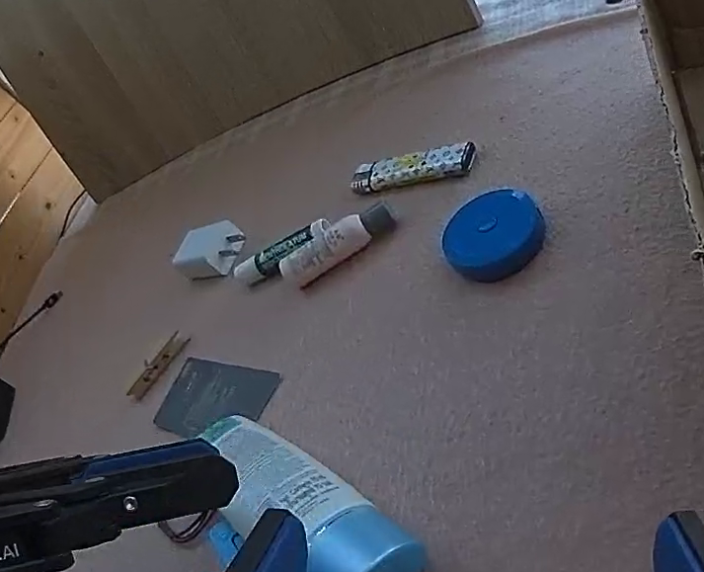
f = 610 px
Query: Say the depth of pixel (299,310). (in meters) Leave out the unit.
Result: 0.351
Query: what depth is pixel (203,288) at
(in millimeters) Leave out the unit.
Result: 437
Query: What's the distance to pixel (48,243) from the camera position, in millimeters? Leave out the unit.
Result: 784
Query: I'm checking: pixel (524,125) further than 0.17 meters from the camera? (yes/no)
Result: yes
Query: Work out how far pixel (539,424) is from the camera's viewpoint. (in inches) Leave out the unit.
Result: 8.6
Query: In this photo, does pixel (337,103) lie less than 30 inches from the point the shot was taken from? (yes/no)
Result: yes
